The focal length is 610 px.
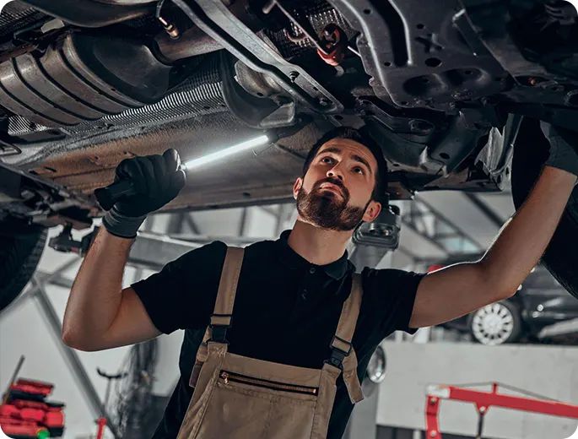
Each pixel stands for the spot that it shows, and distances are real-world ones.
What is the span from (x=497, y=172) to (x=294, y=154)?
28.5 inches

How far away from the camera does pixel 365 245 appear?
2449 mm

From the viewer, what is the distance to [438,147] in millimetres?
1900

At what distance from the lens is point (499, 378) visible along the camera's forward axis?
6020 millimetres

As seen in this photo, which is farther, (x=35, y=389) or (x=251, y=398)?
(x=35, y=389)

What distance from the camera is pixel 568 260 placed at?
182 cm

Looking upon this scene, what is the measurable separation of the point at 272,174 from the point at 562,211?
1211 mm

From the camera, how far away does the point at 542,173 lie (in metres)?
1.57

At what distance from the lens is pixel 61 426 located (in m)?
5.88

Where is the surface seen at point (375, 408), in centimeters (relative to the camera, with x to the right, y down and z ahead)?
(95, 208, 670)

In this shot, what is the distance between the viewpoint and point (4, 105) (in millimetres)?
2150

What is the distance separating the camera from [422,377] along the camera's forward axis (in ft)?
21.4

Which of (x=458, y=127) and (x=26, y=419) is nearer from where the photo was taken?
(x=458, y=127)

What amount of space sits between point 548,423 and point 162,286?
509 cm

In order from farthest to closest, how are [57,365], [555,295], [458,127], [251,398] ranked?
[57,365] > [555,295] > [458,127] > [251,398]

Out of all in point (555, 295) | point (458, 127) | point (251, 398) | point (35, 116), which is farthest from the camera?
point (555, 295)

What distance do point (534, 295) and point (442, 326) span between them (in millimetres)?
1825

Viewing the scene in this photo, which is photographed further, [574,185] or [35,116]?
[35,116]

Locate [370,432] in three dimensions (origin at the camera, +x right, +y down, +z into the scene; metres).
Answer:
(0.90, 2.35, 6.70)

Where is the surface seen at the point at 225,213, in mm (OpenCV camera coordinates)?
(-1240, -124, 11898)

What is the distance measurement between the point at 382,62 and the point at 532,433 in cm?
521

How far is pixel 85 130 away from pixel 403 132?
1.27 m

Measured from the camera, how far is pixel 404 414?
6.43 m
